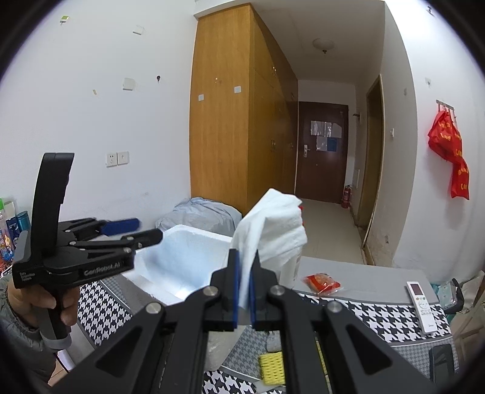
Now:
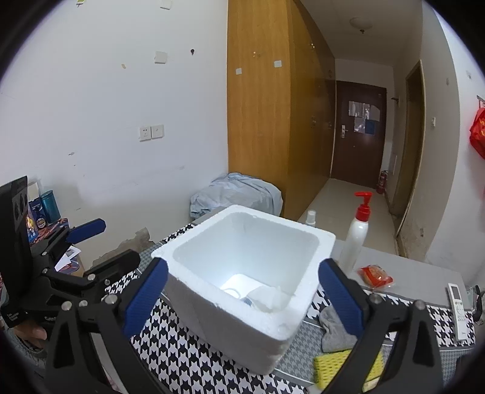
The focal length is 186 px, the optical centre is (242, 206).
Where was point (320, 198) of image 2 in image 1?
hidden
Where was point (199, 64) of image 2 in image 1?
[164, 91]
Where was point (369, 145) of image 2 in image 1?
[331, 162]
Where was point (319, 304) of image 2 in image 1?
hidden
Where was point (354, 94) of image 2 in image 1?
[316, 113]
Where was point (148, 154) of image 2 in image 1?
[114, 180]
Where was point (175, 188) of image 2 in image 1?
[141, 213]
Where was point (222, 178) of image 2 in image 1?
[185, 203]
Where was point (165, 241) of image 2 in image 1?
hidden
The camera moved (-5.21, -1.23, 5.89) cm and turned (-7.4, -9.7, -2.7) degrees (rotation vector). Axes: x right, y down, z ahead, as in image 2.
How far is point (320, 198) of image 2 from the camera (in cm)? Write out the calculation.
Same point in image 1: hidden, so can't triangulate
Depth ≈ 260.2 cm
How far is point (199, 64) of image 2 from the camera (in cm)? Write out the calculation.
Same point in image 1: (164, 91)
Lens distortion: too large to triangulate
Depth ≈ 108.3 cm
